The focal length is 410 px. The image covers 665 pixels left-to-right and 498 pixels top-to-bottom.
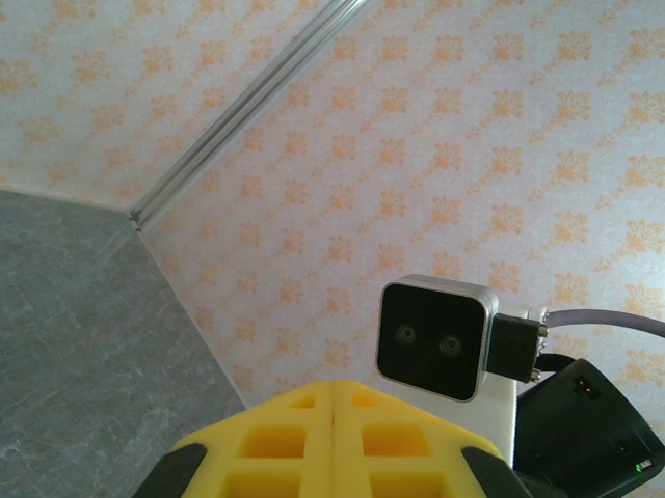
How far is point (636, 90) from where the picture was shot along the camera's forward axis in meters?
0.60

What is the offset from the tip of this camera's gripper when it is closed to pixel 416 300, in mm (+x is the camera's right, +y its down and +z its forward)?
(34, -15, 67)

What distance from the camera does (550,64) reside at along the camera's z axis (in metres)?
0.65

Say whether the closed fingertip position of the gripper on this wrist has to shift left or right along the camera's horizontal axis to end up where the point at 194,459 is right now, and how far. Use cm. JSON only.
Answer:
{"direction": "left", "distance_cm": 2.1}

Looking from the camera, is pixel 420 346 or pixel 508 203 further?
pixel 508 203

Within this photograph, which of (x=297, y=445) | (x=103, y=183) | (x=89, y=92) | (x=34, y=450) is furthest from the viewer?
(x=103, y=183)

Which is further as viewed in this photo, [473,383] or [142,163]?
[142,163]

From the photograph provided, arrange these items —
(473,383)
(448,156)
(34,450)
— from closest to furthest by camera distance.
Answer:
(473,383) < (34,450) < (448,156)

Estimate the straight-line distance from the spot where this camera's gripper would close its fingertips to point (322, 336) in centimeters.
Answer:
66.1

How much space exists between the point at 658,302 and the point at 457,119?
405mm

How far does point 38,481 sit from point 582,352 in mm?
698

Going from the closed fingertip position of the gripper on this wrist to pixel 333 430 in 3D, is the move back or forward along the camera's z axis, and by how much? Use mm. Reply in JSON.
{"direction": "back", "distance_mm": 25}

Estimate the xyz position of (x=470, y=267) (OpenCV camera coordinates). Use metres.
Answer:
(0.234, 0.028, 0.670)

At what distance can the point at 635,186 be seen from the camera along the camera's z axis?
0.60 meters

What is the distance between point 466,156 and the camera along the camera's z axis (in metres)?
0.68

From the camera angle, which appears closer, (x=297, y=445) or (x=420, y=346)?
(x=297, y=445)

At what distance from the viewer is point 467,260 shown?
0.67 metres

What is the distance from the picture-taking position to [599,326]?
60.6 cm

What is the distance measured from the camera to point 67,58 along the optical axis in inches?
21.11

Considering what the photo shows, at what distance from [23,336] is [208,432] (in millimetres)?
521

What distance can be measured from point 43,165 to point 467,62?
28.06 inches

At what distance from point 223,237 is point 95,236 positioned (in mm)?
230

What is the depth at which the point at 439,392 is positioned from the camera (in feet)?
0.51

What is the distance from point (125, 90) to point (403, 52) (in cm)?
47.2

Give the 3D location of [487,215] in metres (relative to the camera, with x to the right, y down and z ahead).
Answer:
(0.262, -0.057, 0.665)

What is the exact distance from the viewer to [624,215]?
1.969 feet

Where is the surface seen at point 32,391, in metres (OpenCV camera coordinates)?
(-0.316, 0.152, 0.434)
